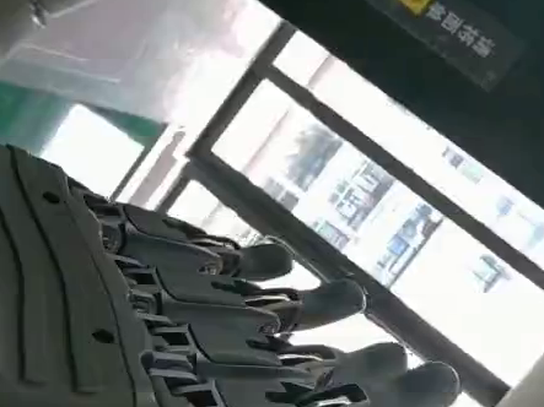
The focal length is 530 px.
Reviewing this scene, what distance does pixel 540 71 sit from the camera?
38.9cm

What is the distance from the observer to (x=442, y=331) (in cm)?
290.3

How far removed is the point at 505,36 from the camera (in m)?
0.39

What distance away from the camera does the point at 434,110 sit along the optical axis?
416 millimetres

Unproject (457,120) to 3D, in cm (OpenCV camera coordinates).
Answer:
(14.9, -6.7, 41.2)

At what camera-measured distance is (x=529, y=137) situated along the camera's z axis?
1.306 ft

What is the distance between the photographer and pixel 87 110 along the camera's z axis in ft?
1.99

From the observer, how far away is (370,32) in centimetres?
42.6

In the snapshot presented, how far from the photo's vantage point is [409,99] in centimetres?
42.1

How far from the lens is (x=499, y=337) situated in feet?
9.22
